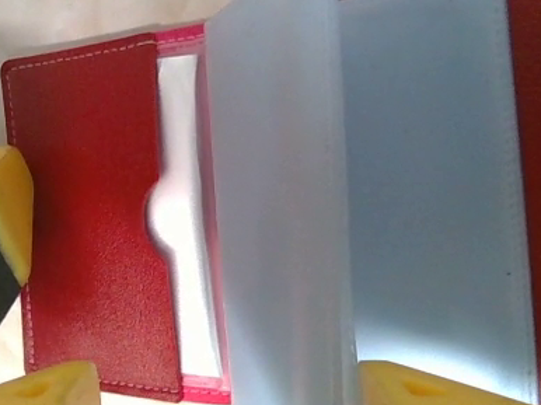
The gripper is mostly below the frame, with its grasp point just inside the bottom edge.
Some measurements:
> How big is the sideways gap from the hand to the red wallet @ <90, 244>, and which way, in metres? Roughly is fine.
left by 0.04 m
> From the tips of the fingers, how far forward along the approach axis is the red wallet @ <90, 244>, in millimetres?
73 mm
